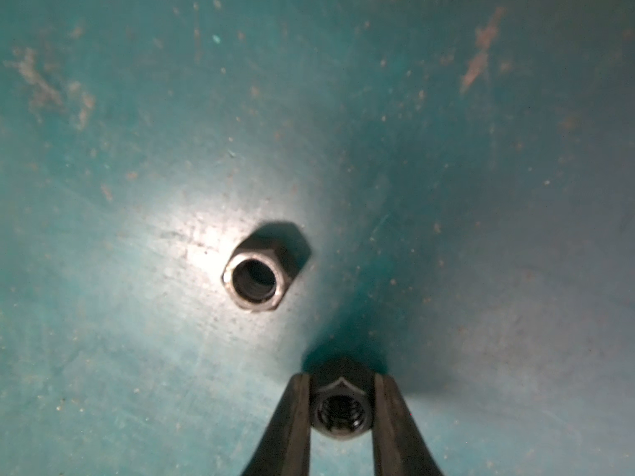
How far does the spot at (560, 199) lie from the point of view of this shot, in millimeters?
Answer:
70 millimeters
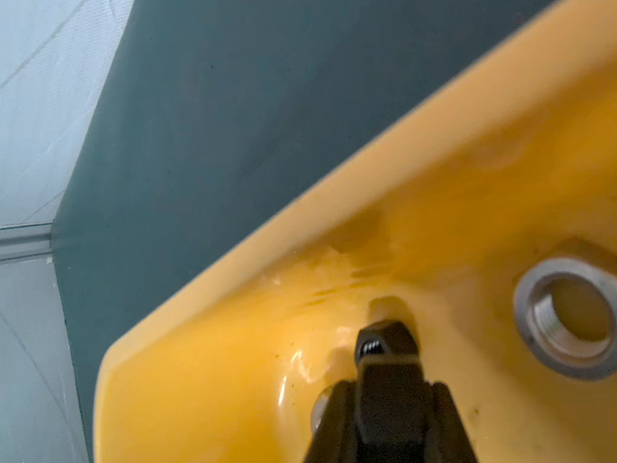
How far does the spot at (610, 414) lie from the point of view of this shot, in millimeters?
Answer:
83 millimeters
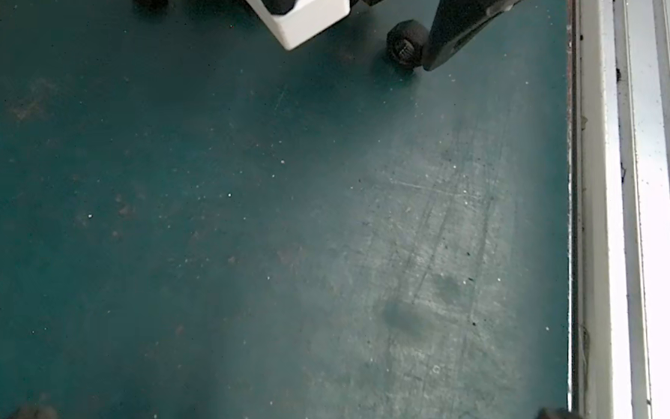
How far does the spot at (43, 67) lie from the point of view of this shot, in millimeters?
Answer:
206 millimeters
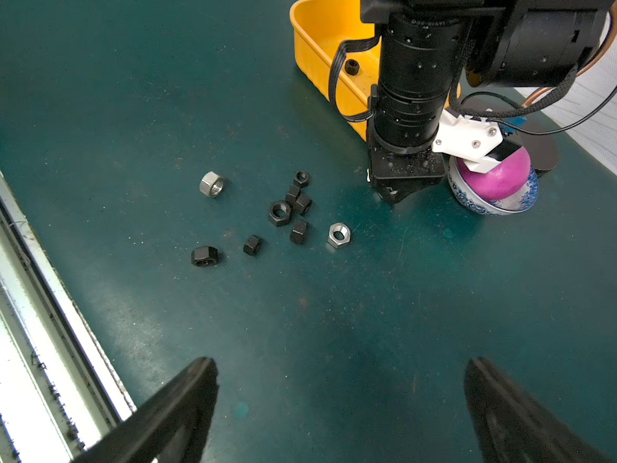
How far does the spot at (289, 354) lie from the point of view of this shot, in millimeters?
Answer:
247 millimeters
